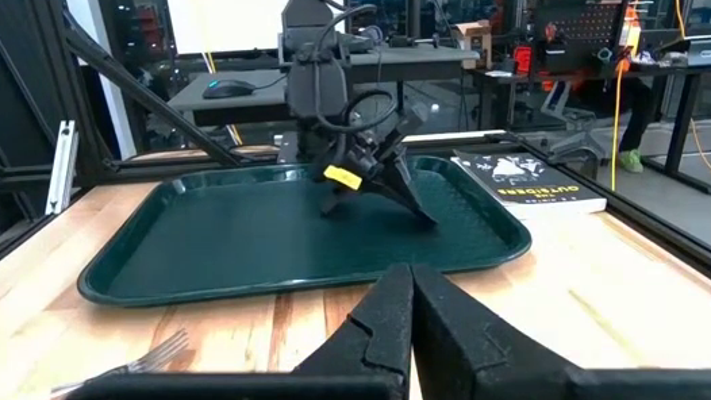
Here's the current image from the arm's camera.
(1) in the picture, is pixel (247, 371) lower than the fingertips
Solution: Yes.
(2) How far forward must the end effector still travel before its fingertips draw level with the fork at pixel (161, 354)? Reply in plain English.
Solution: Counting only the direction the gripper points, the fork at pixel (161, 354) is ahead of the jaw tips by 18.7 centimetres.
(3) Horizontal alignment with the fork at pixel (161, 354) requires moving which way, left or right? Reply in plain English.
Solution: In this image, the fork at pixel (161, 354) sits on the gripper's left.
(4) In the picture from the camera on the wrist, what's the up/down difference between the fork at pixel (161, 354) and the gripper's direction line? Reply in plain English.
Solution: The up/down offset of the fork at pixel (161, 354) from the tool axis, in the gripper's own frame, is 17.7 centimetres down.
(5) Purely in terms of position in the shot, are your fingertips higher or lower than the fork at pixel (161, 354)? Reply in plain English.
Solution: The fingertips are higher in the shot.
